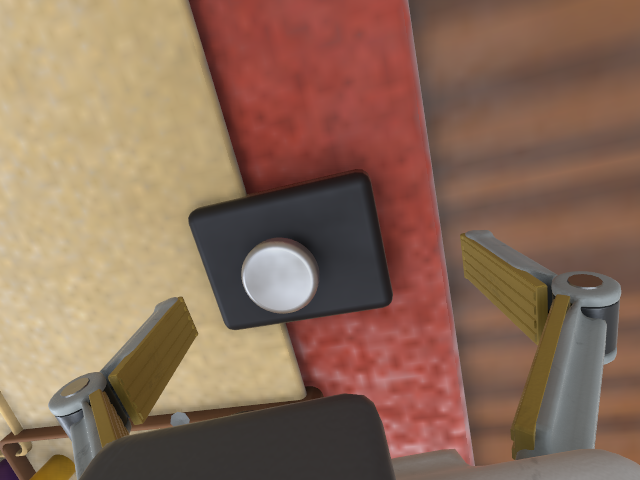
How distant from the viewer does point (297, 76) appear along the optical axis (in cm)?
19.7

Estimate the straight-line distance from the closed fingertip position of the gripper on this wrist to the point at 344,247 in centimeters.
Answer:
3.7

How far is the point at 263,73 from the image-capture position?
199 mm

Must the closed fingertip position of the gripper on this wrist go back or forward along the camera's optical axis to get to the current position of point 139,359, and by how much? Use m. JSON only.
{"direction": "back", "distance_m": 0.041}

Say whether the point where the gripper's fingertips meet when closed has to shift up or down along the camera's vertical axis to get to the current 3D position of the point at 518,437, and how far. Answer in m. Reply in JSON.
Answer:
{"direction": "down", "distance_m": 0.016}

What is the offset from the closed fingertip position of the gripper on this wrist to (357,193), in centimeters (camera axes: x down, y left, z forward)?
(-5.1, -2.0, 1.8)

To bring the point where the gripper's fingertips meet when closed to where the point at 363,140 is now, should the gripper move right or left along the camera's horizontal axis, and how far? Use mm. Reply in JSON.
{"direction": "right", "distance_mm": 26}

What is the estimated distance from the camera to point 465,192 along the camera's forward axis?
9.03 inches

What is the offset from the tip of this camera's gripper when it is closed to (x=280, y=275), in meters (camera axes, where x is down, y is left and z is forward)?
(-0.004, 0.023, 0.008)

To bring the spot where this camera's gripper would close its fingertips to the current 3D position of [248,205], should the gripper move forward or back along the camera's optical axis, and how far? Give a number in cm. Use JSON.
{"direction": "forward", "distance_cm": 2.9}

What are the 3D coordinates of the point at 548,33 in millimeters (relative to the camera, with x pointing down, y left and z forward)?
(-124, -137, 197)

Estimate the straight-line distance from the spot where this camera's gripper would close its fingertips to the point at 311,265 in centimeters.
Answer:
1.3

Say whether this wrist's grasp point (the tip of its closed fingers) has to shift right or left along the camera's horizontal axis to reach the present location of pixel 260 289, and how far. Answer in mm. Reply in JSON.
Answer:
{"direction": "left", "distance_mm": 35}

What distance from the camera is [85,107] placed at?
20.4 centimetres

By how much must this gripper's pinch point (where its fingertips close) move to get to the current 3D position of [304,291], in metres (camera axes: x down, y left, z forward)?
(0.005, 0.010, 0.009)

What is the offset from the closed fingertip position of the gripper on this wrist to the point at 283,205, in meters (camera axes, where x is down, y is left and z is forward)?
(-0.044, 0.023, 0.025)

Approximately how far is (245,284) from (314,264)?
0.041m

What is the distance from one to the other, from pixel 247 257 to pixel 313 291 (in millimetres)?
41

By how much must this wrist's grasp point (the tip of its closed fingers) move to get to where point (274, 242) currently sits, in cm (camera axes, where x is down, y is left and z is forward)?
(-2.2, 2.6, 0.5)

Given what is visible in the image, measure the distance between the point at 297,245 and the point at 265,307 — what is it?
4.1 centimetres
